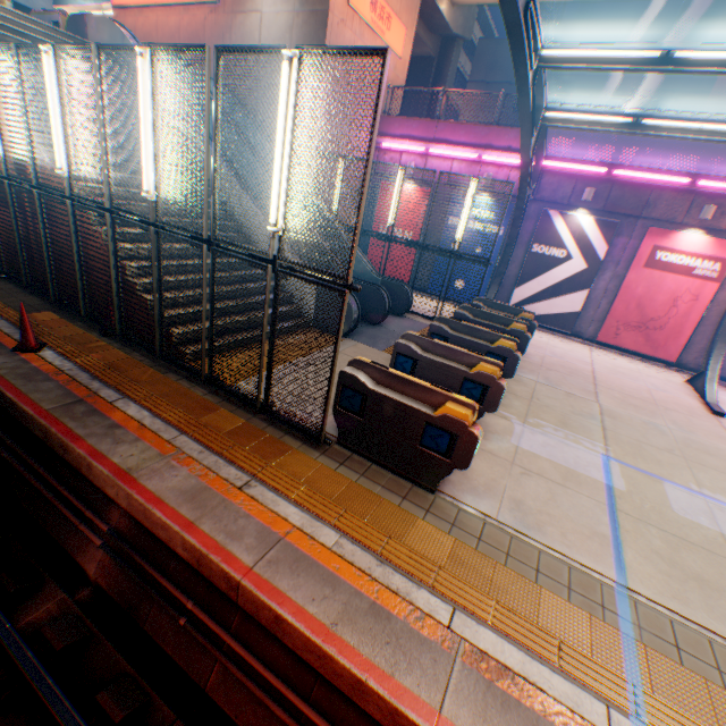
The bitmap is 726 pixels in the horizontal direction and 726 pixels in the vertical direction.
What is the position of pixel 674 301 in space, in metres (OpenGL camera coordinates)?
(11.06, 2.20, -12.90)

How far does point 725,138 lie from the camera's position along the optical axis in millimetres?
8680

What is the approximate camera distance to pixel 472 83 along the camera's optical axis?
104 ft

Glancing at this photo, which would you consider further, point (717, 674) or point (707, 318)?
point (707, 318)

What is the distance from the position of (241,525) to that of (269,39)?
16.7 meters

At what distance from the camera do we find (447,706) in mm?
2902

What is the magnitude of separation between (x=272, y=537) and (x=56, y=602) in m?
2.61

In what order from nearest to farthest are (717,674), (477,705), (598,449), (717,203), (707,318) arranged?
1. (477,705)
2. (717,674)
3. (598,449)
4. (717,203)
5. (707,318)

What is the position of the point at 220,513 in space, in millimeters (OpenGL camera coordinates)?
(-1628, -1719, -4152)

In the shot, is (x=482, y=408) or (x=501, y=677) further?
(x=482, y=408)

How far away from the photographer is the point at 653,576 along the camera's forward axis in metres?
4.45

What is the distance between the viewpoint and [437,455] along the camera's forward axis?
4.89 metres

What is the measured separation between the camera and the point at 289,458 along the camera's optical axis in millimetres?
5184

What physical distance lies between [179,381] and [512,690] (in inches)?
244

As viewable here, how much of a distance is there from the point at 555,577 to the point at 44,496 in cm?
671

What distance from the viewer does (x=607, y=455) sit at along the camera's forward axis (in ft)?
22.7

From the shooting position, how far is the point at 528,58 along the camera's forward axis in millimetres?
7273

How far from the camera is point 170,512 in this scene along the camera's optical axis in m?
4.04

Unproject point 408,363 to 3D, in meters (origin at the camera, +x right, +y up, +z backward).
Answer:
(0.88, -0.01, -6.96)

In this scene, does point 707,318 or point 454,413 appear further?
point 707,318

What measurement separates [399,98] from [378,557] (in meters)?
20.1

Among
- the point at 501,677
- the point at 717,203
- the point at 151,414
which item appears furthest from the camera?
the point at 717,203

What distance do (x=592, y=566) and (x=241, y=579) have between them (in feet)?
13.4
